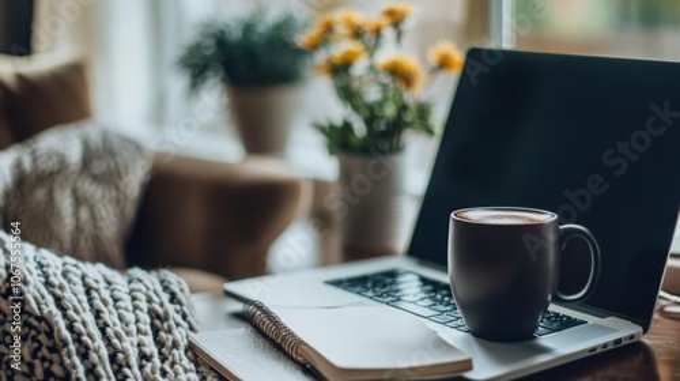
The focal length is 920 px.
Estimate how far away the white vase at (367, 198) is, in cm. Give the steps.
Edges: (369, 154), (373, 257)
Real size ~ 17.1 cm
Apparent size = sqrt((373 - 369)**2 + (257 - 154)**2) = 103 px
Distance from the camera = focal length * real size / apparent size = 920 * 17.1 / 103 = 152.7 cm
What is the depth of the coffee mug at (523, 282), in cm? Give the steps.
Edges: (447, 270), (600, 270)
Real size ~ 13.5 cm
Apparent size = 600 - 447 = 153 px
Distance from the camera = focal length * real size / apparent size = 920 * 13.5 / 153 = 81.2 cm
